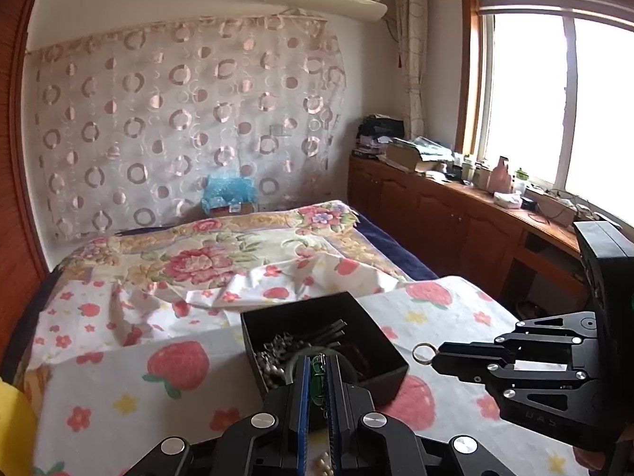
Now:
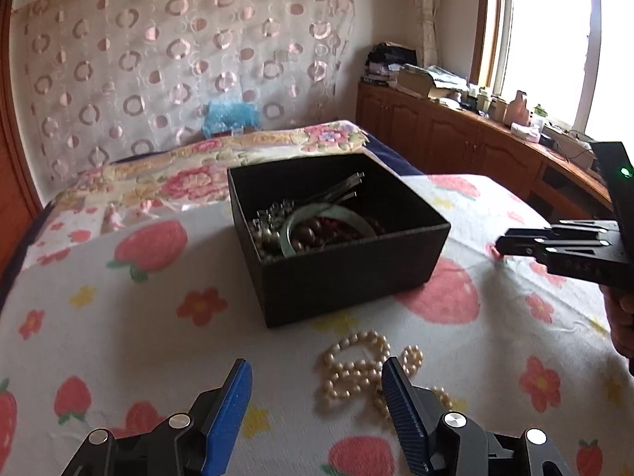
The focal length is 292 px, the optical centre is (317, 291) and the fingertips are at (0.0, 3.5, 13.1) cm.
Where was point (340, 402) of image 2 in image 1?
out of view
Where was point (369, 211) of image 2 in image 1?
[352, 338]
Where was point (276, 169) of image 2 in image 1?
[279, 311]
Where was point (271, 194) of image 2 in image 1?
[274, 328]
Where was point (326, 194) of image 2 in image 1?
[317, 335]
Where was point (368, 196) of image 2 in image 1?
[351, 329]
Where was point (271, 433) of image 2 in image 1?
out of view
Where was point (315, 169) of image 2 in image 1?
[308, 308]
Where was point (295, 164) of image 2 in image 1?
[293, 307]
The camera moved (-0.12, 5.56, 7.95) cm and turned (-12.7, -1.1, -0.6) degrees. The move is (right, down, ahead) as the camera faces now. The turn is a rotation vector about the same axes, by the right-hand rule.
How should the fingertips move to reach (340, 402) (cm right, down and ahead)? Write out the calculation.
Match in image 1: out of view, so can't triangulate
Depth: about 15.0 cm
Right of the camera: about 1.2 cm
Down from the camera: about 6.0 cm
Offset = (right, down, depth) - fingertips = (1.2, 6.0, 15.0) - (0.0, 3.5, 13.1) = (1.2, 2.5, 1.9) cm
Between the fingers? no
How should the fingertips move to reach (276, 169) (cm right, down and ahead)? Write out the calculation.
Match in image 1: (279, 311)
Lens distortion: too large to triangulate
Depth: about 23.0 cm
Right of the camera: about -3.5 cm
Down from the camera: about -10.3 cm
Offset = (right, down, depth) - fingertips = (-3.5, -10.3, 23.0) - (0.0, 3.5, 13.1) = (-3.5, -13.8, 9.9) cm
Between the fingers? no
